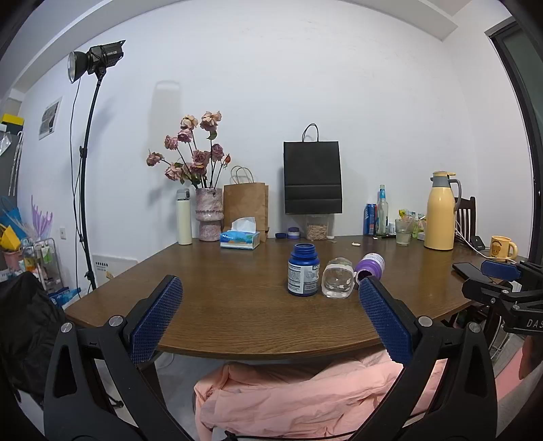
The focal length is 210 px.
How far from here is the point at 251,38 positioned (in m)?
0.933

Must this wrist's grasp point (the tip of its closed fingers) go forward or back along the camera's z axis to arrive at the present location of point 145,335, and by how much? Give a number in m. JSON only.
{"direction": "back", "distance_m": 0.068}

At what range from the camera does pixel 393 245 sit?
779 millimetres

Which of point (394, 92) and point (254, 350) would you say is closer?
point (254, 350)

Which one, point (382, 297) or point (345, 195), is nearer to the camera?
point (382, 297)

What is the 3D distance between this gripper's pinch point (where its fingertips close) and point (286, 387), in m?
0.215

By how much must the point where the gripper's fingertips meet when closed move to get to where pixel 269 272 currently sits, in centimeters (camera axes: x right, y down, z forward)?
(0.1, 11.4, 40.7)

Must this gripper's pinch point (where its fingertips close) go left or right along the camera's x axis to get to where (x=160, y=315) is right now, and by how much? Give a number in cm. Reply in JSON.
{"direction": "left", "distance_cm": 4.9}

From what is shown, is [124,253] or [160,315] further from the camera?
[124,253]

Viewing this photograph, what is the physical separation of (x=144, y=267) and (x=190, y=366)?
363mm

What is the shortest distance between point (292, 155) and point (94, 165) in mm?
1251

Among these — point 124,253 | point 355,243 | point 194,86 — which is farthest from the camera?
point 124,253

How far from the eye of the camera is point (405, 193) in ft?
3.425

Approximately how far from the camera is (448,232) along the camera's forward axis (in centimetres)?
59.5

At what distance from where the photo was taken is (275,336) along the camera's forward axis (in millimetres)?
269

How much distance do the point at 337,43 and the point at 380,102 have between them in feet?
1.610

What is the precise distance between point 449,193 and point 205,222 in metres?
1.062

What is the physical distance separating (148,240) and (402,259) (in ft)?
3.989

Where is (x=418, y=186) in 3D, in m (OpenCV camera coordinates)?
(0.913, -0.183, 1.042)

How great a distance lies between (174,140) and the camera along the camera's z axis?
793mm

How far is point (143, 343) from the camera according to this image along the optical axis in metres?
0.060

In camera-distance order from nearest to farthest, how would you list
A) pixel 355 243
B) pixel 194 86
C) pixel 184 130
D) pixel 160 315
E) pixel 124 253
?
pixel 160 315
pixel 184 130
pixel 355 243
pixel 194 86
pixel 124 253

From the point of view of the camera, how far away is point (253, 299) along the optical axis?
1.270 ft

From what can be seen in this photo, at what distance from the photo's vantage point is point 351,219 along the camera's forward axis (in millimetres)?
1051

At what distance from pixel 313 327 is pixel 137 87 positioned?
1485mm

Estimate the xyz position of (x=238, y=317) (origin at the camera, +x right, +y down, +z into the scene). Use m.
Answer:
(-0.052, 0.170, 0.319)

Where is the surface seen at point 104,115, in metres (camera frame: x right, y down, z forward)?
(-1.107, -0.673, 0.943)
